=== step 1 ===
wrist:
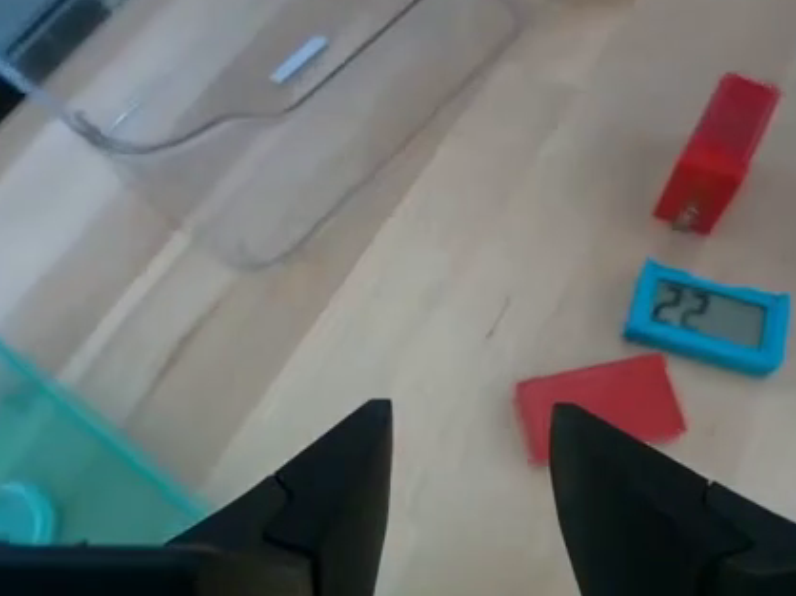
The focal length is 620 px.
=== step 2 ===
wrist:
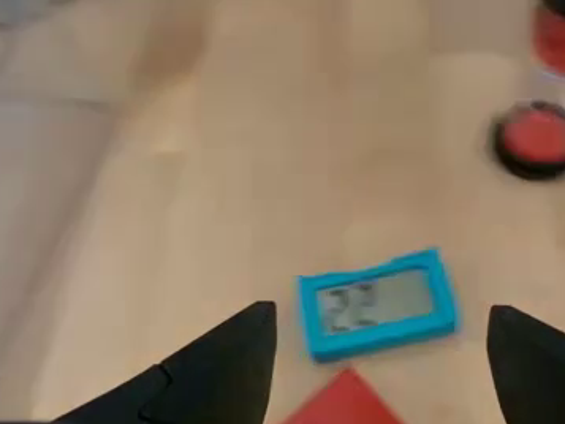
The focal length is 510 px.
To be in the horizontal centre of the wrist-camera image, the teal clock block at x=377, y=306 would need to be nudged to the left.
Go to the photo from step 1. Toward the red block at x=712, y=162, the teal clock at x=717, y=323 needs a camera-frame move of 0.004 m left, 0.068 m up and 0.005 m back.
